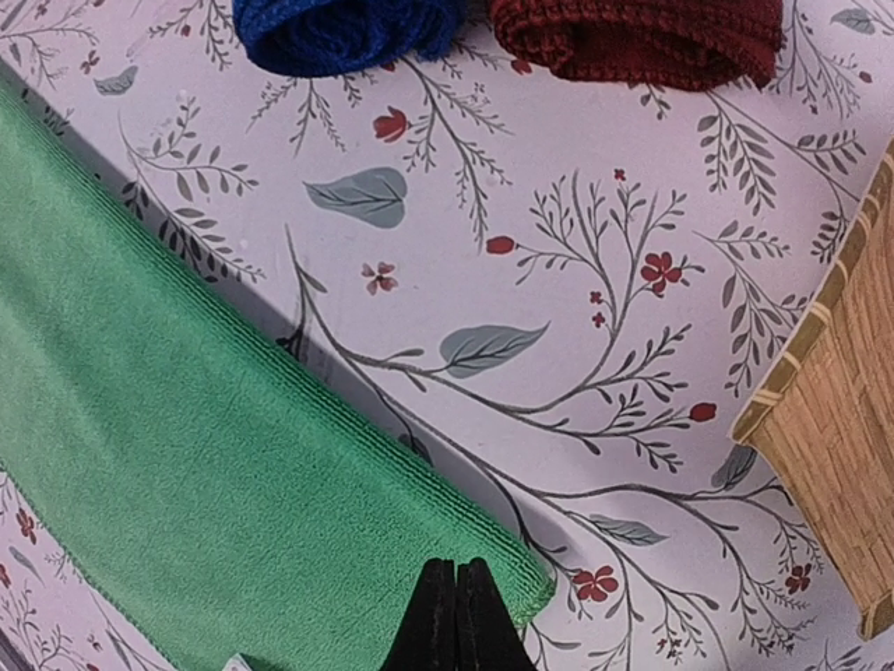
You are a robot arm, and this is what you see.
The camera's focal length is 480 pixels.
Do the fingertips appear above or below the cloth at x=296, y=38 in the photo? Below.
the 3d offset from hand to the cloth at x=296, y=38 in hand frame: Left 4.4 cm / up 11.5 cm / forward 7.6 cm.
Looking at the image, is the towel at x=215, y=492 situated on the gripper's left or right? Left.
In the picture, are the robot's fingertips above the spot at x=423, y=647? Yes.
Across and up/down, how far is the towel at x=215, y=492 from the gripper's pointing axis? Left 8.1 cm / down 2.4 cm.
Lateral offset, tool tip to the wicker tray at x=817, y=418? Right 10.8 cm.
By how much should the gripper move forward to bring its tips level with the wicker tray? 2.6 cm.
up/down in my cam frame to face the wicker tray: Up.
